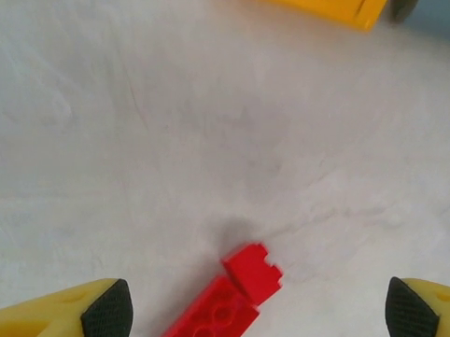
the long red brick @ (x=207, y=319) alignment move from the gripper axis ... 1.1 in to the left / 4.1 in down.
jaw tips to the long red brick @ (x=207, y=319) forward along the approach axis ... 3.2 in.
